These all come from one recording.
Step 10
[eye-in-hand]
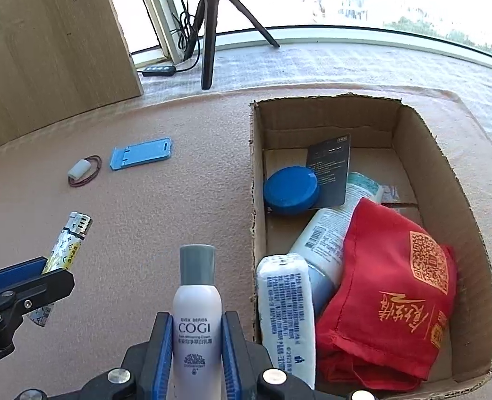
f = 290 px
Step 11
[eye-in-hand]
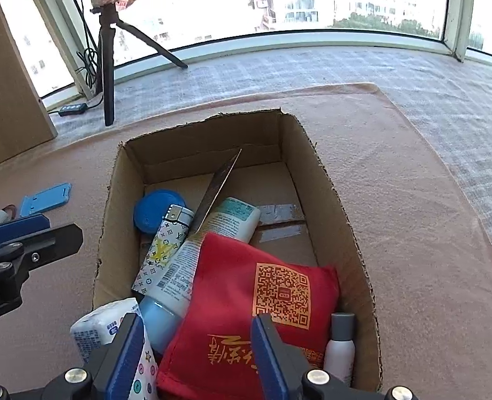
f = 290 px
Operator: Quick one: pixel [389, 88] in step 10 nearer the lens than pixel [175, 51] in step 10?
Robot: Yes
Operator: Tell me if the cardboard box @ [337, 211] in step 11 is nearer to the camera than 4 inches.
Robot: No
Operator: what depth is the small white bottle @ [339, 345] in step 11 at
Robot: Approximately 6 inches
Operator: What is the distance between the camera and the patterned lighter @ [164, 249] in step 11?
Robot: Approximately 9 inches
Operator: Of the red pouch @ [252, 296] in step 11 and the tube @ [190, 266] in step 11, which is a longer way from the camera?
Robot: The tube
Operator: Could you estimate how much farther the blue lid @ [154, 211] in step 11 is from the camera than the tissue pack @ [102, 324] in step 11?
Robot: Approximately 5 inches
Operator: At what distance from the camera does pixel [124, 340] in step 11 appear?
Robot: Approximately 3 inches
